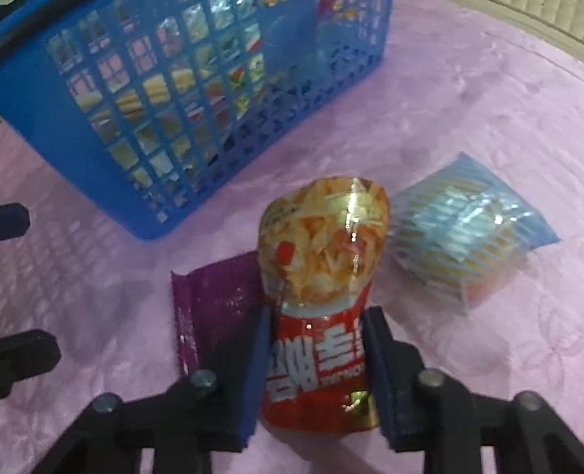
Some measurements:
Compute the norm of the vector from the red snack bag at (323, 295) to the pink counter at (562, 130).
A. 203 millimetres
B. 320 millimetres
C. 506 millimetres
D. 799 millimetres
A

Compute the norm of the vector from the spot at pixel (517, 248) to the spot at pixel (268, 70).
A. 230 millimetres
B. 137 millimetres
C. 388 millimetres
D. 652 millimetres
B

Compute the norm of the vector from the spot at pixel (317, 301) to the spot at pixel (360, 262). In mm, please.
19 millimetres

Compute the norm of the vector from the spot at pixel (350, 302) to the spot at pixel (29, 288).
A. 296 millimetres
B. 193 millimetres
B

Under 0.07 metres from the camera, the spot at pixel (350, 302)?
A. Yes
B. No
B

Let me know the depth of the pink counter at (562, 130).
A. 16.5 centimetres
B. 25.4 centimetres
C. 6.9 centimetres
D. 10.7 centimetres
A

